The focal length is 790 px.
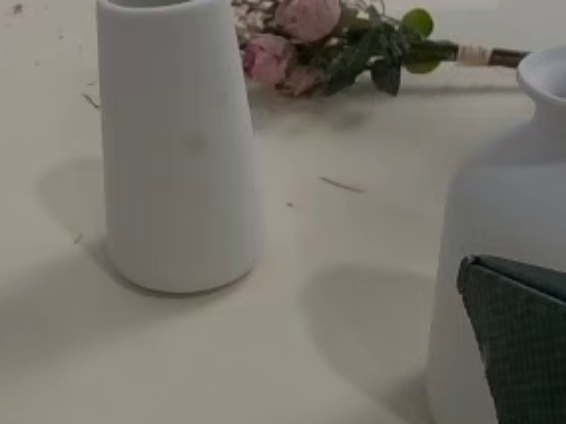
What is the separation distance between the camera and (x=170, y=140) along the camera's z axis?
32.9 cm

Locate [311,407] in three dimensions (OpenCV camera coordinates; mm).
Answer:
(11, 77, 315)

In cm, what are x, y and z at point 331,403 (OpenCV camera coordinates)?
(1.8, 7.6, 31.6)

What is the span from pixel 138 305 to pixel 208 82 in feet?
0.389

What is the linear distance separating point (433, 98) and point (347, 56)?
0.247 feet

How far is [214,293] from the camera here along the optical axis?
1.237 ft

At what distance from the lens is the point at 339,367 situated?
0.334m

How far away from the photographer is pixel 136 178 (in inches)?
13.31

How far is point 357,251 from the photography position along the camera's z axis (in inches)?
15.82

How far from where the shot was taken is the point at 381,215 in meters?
0.426

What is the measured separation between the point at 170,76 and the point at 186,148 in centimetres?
3.2

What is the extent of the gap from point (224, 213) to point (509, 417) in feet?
0.849

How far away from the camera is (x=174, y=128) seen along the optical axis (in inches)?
12.86

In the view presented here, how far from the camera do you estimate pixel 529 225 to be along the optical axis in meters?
0.241

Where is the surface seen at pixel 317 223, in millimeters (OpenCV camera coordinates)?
(17, 6, 423)

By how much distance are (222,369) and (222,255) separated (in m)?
0.053

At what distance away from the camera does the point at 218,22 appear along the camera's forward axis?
12.40 inches
